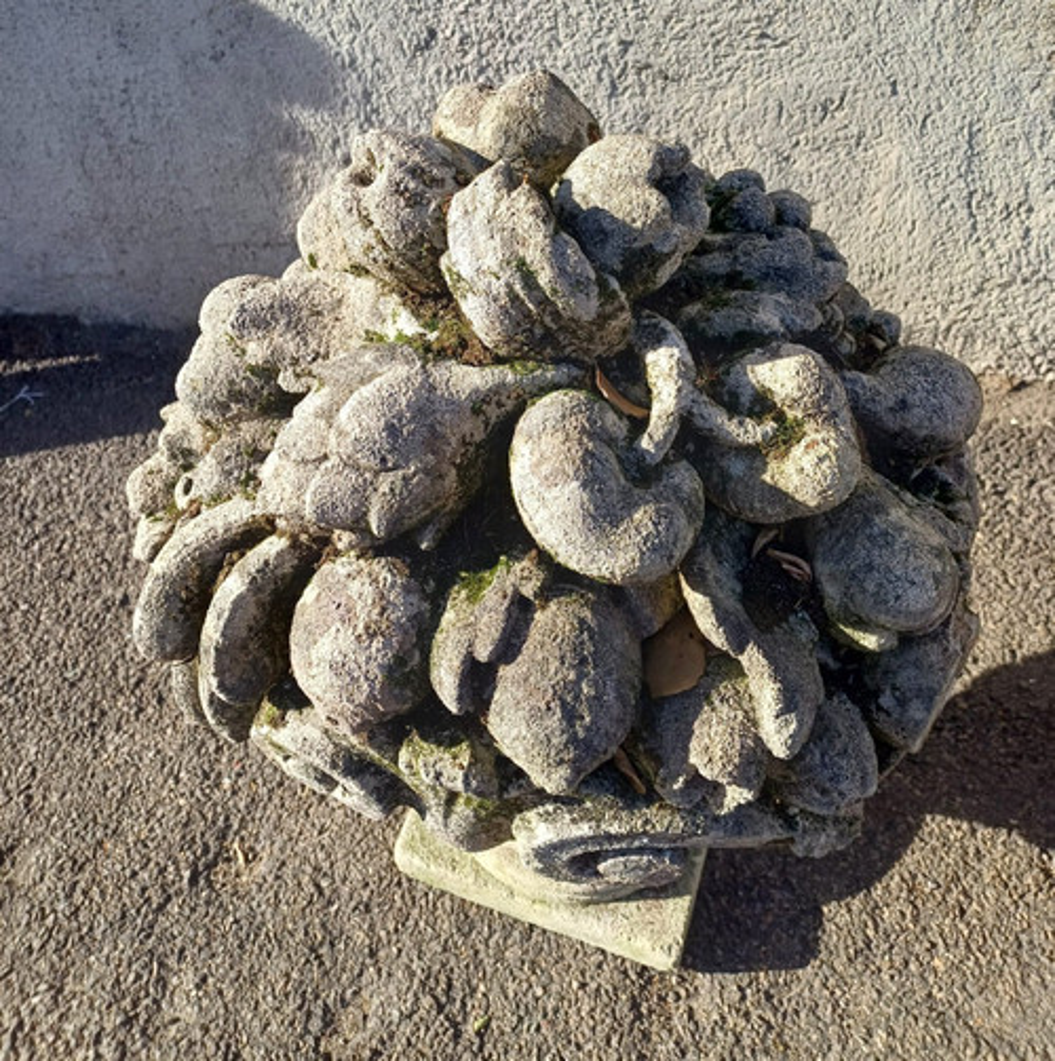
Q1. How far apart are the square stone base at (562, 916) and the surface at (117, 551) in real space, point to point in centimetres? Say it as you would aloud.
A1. fifty-seven centimetres

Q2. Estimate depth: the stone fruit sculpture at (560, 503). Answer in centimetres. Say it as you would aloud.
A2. sixty-eight centimetres

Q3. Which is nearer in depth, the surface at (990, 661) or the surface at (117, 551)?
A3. the surface at (990, 661)

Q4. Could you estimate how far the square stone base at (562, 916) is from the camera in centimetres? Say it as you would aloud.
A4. ninety-eight centimetres

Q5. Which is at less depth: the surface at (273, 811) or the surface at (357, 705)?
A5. the surface at (357, 705)

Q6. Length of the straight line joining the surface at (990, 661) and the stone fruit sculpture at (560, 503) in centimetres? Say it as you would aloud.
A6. fifty-three centimetres

